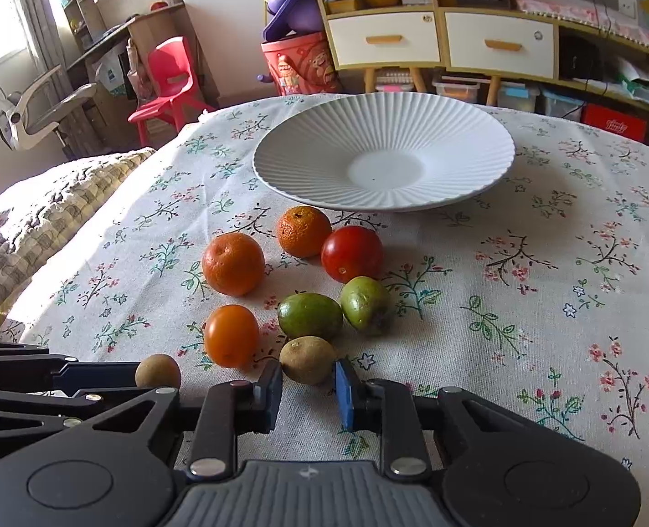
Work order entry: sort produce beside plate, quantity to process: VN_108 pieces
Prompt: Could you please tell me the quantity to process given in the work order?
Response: The quantity to process is VN_108 pieces.

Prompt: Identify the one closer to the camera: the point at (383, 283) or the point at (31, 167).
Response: the point at (383, 283)

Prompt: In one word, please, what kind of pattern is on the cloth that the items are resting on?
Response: Floral

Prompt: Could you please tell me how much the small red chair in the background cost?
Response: I'm sorry, but the price of the chair can't be told from this photo.

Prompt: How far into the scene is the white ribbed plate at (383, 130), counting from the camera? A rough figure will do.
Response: 308 millimeters

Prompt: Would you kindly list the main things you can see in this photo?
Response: I can see a white plate, several orange, red, green and brown round fruits or vegetables, a floral cloth, a black gripper, a red chair, a white fan and furniture with white drawers.

